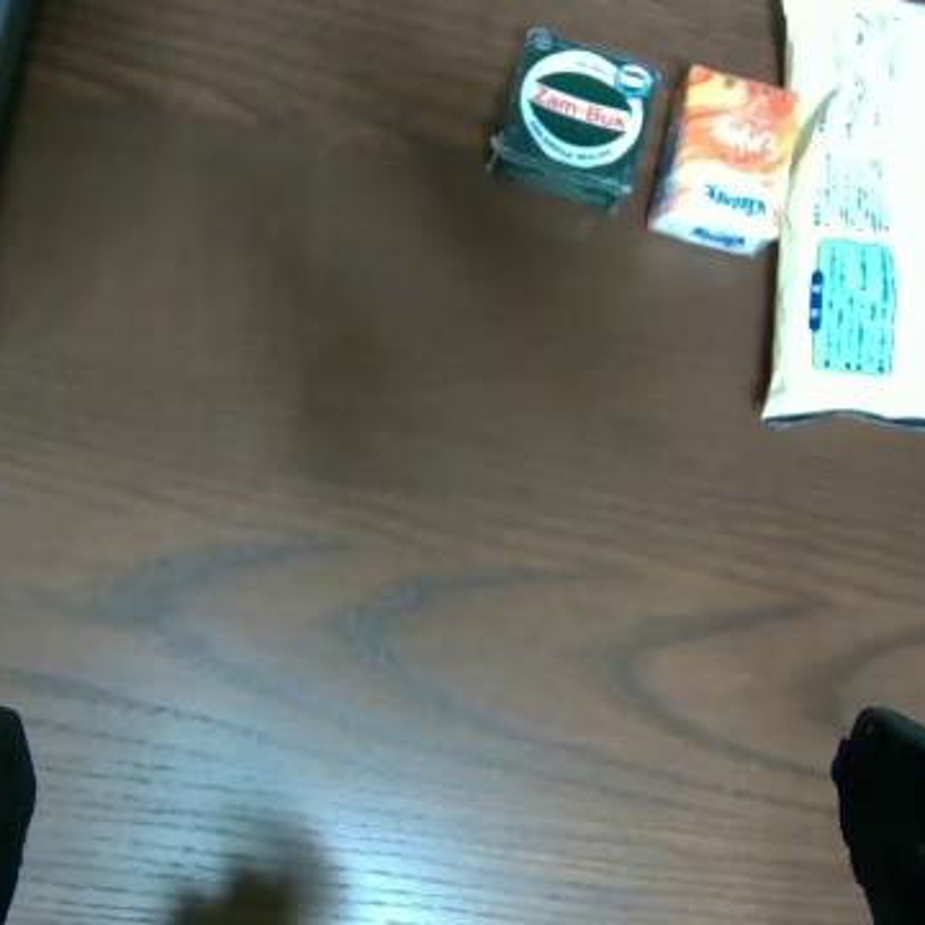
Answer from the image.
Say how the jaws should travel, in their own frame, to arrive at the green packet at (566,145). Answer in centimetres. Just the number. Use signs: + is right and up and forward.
6.0, 3.8, 31.4
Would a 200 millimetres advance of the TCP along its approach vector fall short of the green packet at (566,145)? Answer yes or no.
yes
